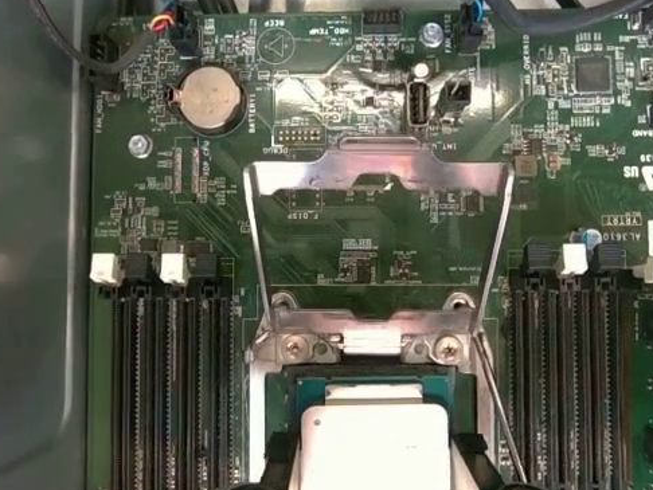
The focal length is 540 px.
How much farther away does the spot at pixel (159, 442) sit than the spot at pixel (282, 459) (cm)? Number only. 3.2
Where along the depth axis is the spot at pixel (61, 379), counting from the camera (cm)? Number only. 16.2
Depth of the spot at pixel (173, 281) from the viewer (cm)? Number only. 15.5
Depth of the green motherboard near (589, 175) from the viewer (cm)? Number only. 16.6
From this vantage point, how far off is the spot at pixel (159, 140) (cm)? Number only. 17.5
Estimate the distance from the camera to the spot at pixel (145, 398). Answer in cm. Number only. 16.8
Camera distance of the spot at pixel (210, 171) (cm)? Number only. 17.3
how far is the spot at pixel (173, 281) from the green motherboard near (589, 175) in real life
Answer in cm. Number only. 13.2
